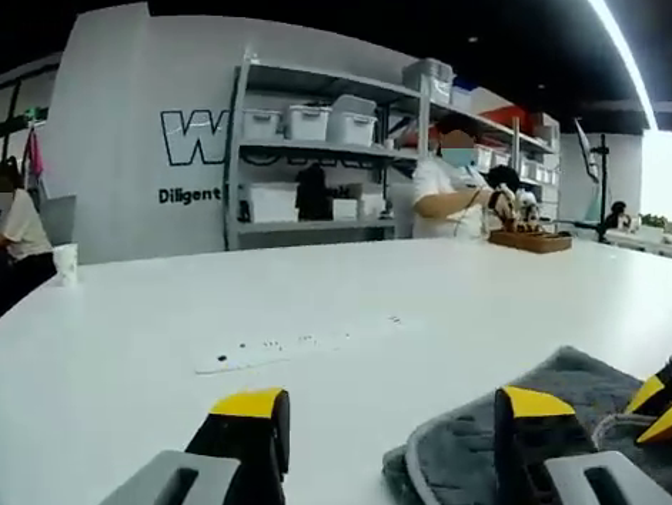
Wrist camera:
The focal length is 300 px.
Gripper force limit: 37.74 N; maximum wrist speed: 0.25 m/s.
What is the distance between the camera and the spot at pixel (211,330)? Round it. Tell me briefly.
0.4 meters.
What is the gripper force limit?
The gripper force limit is 37.74 N.
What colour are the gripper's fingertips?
Yellow and black
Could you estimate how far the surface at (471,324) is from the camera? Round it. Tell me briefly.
0.4 meters, roughly.
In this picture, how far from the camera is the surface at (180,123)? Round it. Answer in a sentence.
It's about 2.1 meters away.
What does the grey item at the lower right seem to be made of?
Soft fabric
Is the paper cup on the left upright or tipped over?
The cup is upright.
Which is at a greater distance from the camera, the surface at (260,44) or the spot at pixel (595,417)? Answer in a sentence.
The surface at (260,44) is further away.
